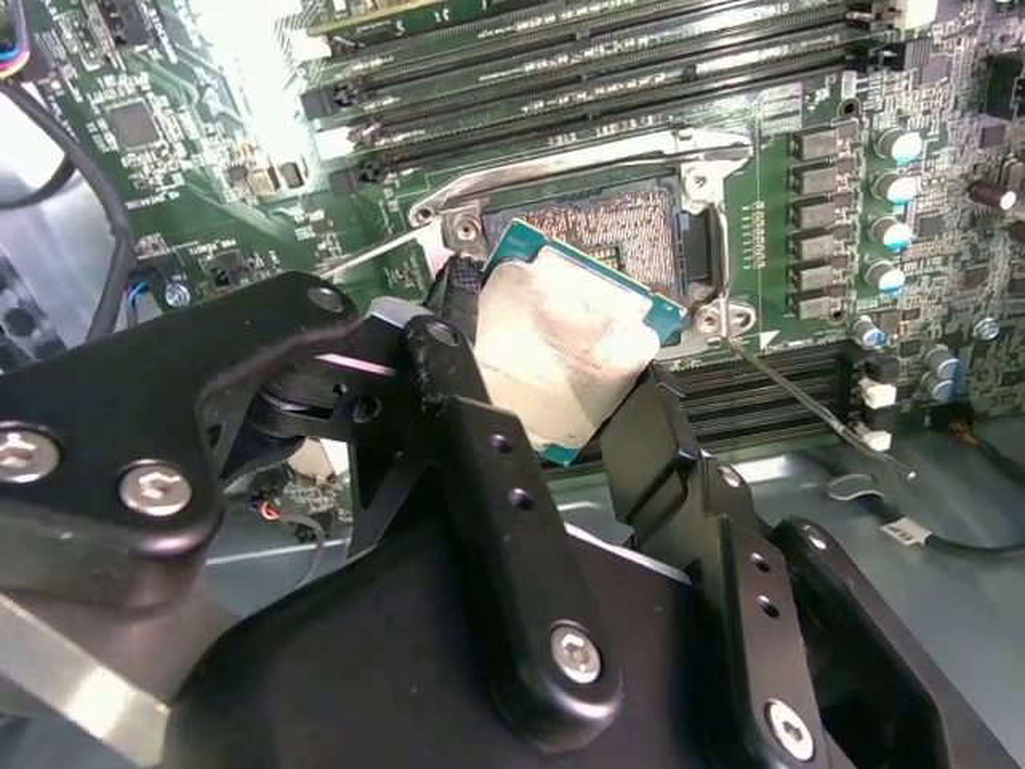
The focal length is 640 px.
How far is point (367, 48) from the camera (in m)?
0.165
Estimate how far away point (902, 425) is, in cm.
23.7
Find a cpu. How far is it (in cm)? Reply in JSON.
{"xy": [564, 350], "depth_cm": 14.4}
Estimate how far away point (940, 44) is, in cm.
16.9
